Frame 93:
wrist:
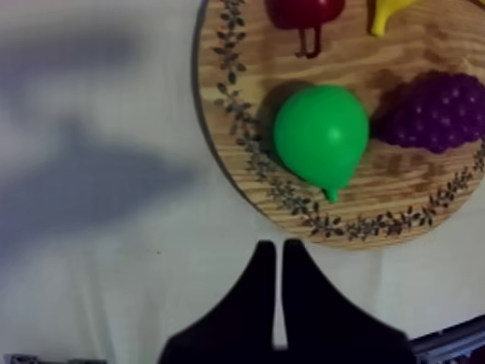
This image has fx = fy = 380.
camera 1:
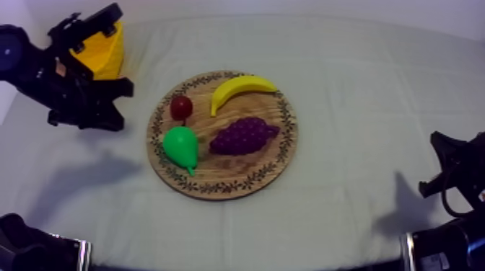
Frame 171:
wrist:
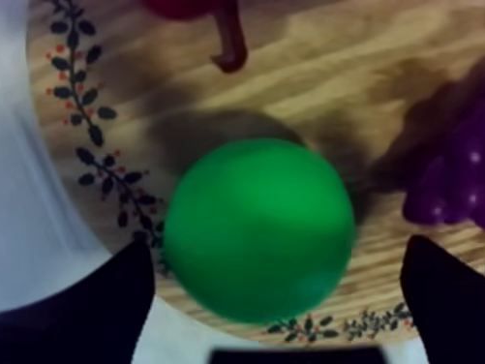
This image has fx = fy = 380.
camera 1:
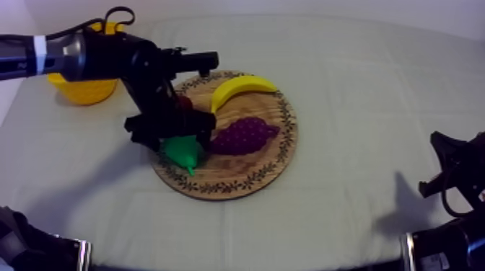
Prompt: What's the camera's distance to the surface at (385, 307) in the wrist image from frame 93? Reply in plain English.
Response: The surface at (385, 307) in the wrist image from frame 93 sits about 352 mm away.

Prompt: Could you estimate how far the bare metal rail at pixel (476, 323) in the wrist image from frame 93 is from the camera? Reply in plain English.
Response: Maybe 393 mm.

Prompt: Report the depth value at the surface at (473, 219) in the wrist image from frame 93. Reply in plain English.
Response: Roughly 356 mm.

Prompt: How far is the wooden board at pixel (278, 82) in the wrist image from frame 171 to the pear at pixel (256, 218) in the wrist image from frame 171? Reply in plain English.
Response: The distance is about 61 mm.

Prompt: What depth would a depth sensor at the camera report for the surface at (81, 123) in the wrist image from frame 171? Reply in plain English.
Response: 156 mm from the camera.

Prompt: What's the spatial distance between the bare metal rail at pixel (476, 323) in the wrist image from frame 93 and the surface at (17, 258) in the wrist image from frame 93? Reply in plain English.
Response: I get 525 mm.

